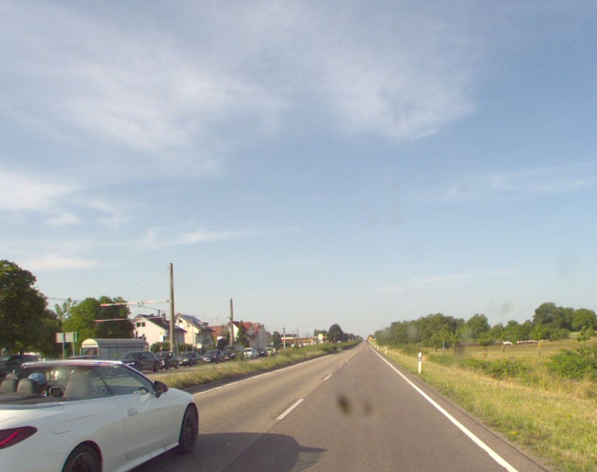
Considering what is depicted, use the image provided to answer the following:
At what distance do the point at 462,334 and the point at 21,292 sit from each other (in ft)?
201

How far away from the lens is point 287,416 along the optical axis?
11299 mm

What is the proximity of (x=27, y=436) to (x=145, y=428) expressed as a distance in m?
1.90

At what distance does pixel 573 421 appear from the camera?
8.92 m

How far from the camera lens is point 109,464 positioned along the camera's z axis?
5.07 metres

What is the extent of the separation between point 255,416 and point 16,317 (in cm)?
2377

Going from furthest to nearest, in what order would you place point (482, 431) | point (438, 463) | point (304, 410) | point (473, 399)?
point (473, 399) → point (304, 410) → point (482, 431) → point (438, 463)

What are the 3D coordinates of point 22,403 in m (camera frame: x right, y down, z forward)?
(-2.89, 1.78, 5.66)

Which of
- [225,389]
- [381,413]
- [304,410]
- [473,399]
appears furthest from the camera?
[225,389]

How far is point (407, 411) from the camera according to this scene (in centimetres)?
1165

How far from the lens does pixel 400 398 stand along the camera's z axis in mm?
14631

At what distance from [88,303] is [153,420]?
6727 centimetres

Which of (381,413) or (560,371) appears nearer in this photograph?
(381,413)

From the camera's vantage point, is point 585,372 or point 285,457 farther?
point 585,372

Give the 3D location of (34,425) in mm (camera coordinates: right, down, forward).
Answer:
(-2080, 1493, 4203)

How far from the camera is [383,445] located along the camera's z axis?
752cm

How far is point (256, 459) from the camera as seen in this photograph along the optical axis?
22.5ft

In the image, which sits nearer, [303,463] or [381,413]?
[303,463]

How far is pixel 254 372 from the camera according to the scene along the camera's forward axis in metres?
27.2

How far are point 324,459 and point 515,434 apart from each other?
378 cm

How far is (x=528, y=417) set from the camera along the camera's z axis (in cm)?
1015

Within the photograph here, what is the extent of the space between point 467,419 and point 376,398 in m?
4.81

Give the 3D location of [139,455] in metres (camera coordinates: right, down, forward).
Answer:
(-1.75, 2.40, 5.70)
